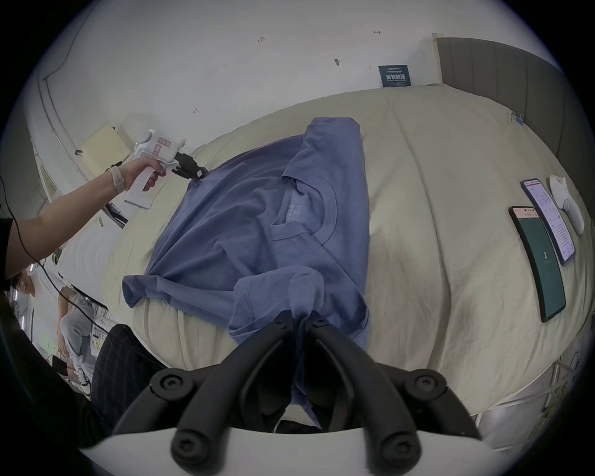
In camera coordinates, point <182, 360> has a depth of 17.0 cm.
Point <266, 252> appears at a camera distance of 21.9 cm.
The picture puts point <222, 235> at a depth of 26.9 cm.
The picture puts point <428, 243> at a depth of 15.6 cm.
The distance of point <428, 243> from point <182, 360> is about 34.3 cm.
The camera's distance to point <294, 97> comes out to 82.0 cm.
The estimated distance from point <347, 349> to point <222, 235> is 25.5 cm.
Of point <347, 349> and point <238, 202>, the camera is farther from point <238, 202>.
